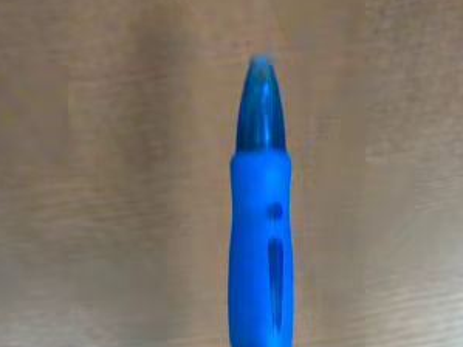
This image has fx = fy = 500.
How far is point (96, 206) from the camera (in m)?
0.117
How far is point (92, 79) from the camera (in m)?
0.113
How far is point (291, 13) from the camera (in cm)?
11.1
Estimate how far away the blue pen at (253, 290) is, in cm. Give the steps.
Real size ≈ 1.1 cm
Edge pixels: (229, 290), (293, 290)
Size in pixels = 293 - 229 = 64 px
Distance from the camera = focal length · real size / size in pixels = 500 · 1.1 / 64 = 8.6 cm
